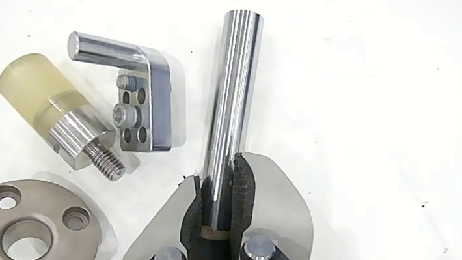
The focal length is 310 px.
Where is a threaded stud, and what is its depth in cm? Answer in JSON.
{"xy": [53, 112], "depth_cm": 12.7}
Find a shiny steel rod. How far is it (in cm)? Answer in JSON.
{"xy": [231, 86], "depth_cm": 11.1}
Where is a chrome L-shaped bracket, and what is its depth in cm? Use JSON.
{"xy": [137, 88], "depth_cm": 12.5}
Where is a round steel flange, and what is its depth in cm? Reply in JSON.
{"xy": [21, 245], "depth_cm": 15.5}
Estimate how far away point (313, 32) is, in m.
0.13
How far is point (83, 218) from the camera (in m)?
0.14
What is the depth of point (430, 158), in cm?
13.1
